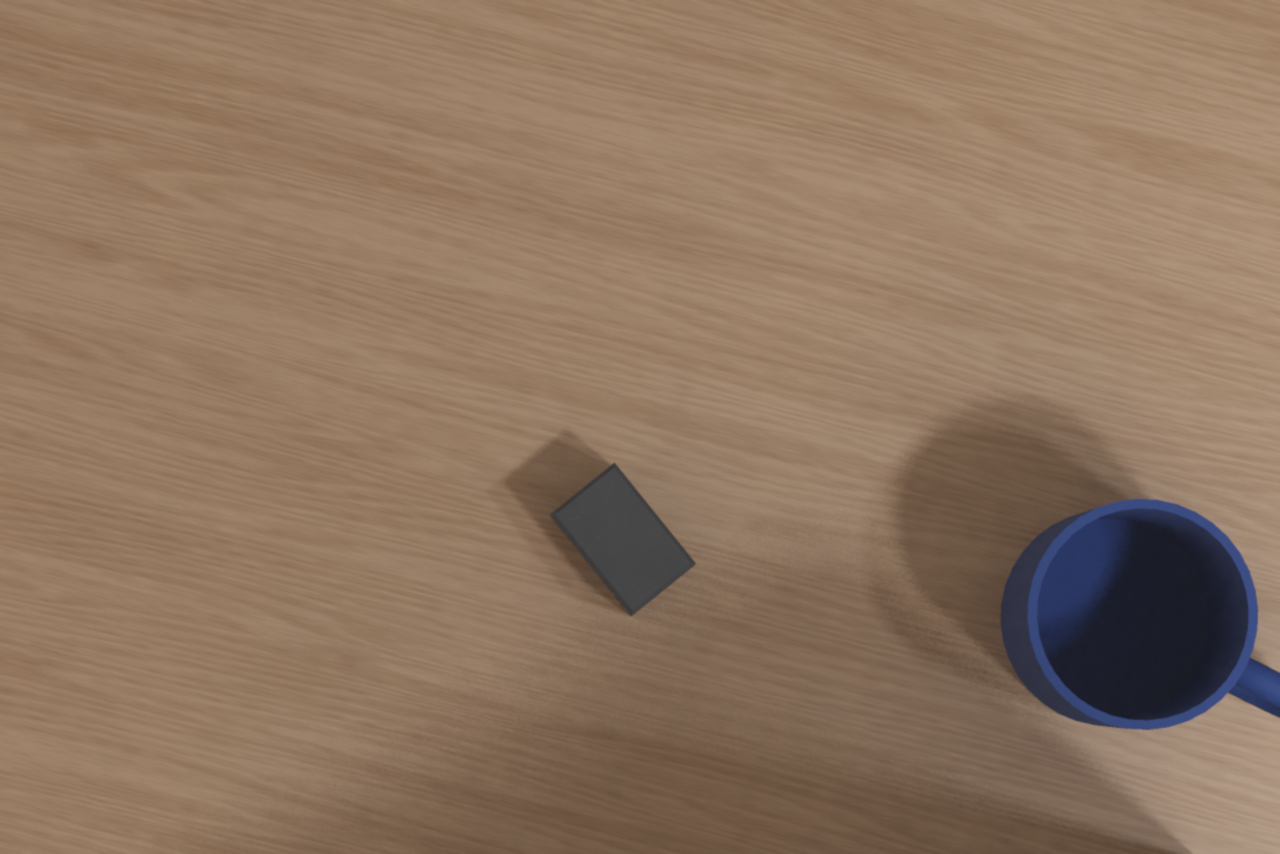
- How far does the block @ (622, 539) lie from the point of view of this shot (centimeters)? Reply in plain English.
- In camera coordinates, the block @ (622, 539) has a depth of 137 centimetres.
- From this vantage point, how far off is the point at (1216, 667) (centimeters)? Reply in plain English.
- Seen from the camera, the point at (1216, 667) lies at a depth of 135 centimetres.
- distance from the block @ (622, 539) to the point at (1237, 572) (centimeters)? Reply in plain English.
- In the real scene, the block @ (622, 539) and the point at (1237, 572) are separated by 20 centimetres, point to point.
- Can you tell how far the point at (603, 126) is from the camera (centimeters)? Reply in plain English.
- In camera coordinates, the point at (603, 126) has a depth of 141 centimetres.
